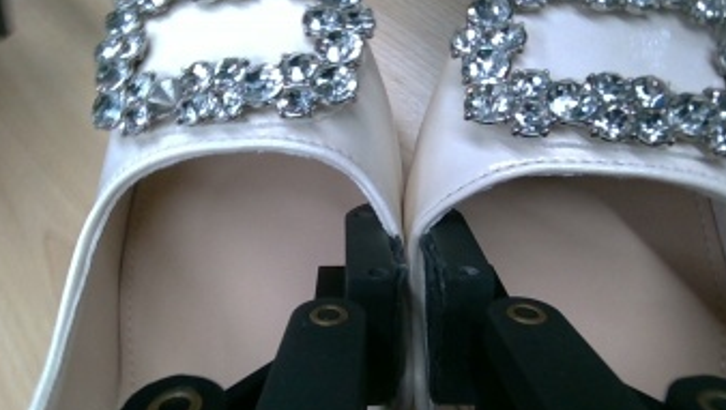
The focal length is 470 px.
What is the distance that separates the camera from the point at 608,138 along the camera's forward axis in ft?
0.266

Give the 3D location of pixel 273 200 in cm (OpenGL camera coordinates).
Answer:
(-3.1, 0.1, -16.4)

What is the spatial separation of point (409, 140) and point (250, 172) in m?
0.057

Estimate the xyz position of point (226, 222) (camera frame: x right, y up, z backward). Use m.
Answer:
(-0.047, -0.006, -0.161)

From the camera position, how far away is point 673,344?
0.111 metres

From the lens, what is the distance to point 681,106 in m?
0.080

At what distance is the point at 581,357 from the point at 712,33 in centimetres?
6.7

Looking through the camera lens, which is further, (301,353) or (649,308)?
(649,308)

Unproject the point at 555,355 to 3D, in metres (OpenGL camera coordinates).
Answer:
(0.026, -0.020, -0.062)

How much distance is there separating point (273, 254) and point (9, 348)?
0.119 m

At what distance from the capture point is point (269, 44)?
3.32 inches

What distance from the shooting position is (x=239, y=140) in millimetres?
85

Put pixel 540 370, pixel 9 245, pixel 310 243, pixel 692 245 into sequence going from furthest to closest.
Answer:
pixel 9 245 > pixel 310 243 > pixel 692 245 > pixel 540 370

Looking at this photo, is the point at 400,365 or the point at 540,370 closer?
the point at 540,370

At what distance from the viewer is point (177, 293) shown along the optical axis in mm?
152

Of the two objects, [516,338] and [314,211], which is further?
[314,211]

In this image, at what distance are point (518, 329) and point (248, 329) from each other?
0.110 m

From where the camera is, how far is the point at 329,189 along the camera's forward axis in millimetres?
160

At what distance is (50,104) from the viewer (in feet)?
0.678

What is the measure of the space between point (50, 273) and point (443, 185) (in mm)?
172

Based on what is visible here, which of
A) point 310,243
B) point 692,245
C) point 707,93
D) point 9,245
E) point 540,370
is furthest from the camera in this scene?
point 9,245

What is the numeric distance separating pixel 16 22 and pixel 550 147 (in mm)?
259

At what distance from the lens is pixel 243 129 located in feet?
0.278
